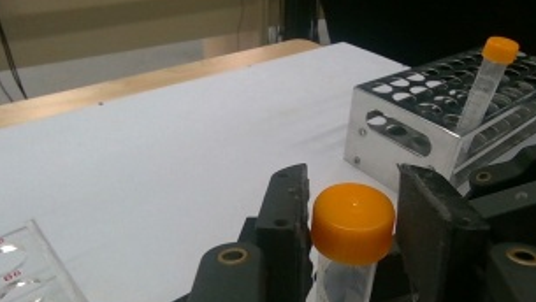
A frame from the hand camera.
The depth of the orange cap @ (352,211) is 9 cm.
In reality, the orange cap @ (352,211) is 2 cm wide.
